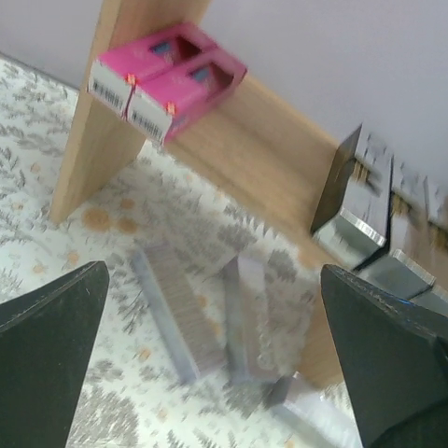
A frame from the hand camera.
Operator: Relative to the silver toothpaste box located at (349, 226), is the gripper on the right or the left in this photo?
Robot: left
Operator: Give the sideways direction in the photo in which the pink Curaprox toothpaste box located at (166, 103) must be moved to align with the gripper.
Robot: right
Operator: If the camera-carrying gripper advances 89 millimetres, do the fingertips stop short of the point even with the pink Curaprox toothpaste box located at (166, 103)? Answer yes or no.
Robot: yes
Operator: To land on the silver toothpaste box located at (349, 226), should the pink Curaprox toothpaste box located at (166, 103) move up or down on screen?
Robot: down
